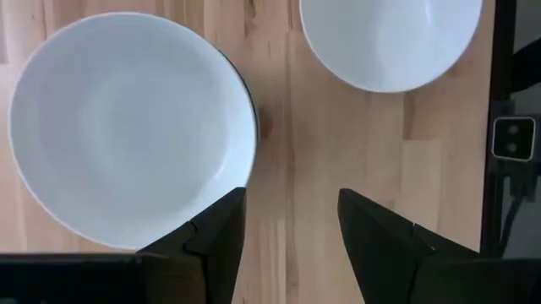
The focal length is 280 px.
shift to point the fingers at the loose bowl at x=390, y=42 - 11.4 centimetres right and 6.8 centimetres up.
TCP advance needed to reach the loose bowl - 21.5 centimetres.
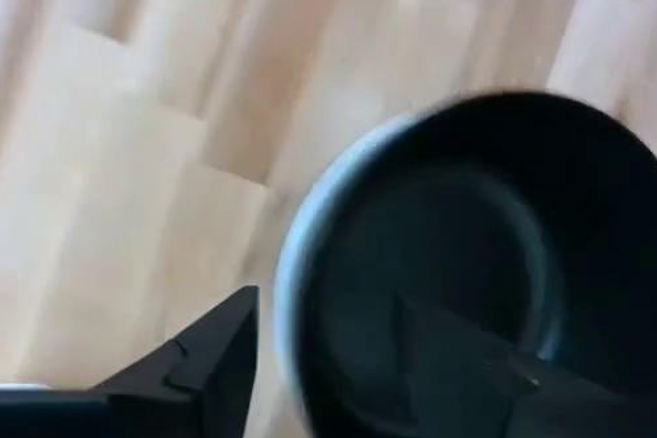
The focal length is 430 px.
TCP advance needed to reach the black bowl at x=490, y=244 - 11.6 centimetres.
